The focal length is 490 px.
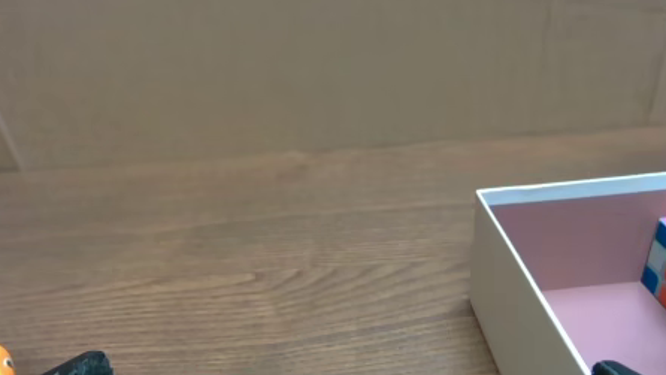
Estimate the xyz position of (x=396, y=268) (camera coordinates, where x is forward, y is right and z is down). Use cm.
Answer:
(38.8, 5.1, 6.5)

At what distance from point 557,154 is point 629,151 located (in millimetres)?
81

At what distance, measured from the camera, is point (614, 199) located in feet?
1.01

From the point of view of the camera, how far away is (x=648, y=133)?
575mm

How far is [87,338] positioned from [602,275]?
0.37 m

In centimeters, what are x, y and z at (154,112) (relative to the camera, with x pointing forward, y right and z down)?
(58.6, -21.1, -8.8)

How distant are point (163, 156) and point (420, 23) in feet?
1.14

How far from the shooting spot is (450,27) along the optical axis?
0.54 metres

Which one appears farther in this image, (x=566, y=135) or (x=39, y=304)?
(x=566, y=135)

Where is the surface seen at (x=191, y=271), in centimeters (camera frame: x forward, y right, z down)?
(40.7, -11.7, 7.0)

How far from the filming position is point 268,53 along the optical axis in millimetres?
553

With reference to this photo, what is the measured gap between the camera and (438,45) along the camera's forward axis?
0.55 m

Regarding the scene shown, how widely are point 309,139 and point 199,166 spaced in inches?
5.39

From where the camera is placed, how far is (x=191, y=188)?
0.54m

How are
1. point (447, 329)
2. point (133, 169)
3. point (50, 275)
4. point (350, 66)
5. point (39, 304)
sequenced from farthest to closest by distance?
1. point (133, 169)
2. point (350, 66)
3. point (50, 275)
4. point (39, 304)
5. point (447, 329)

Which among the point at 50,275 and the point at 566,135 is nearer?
the point at 50,275

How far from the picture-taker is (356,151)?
0.59 metres

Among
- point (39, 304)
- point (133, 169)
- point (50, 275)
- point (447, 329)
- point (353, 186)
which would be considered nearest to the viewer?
point (447, 329)

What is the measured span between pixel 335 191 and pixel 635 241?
278 millimetres

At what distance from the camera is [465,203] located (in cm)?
46.7

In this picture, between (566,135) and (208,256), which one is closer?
(208,256)

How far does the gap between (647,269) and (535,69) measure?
0.30 m

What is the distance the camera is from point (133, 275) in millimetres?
409
